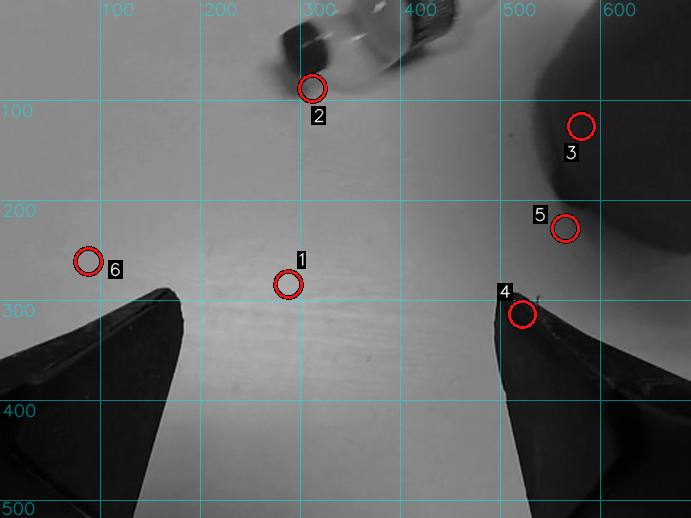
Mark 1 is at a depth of 33.7 cm.
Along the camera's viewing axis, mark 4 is 12.4 cm out.
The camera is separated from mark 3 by 35.8 cm.
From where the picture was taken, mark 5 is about 39.8 cm away.
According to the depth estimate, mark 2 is 37.2 cm from the camera.
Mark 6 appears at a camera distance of 31.1 cm.
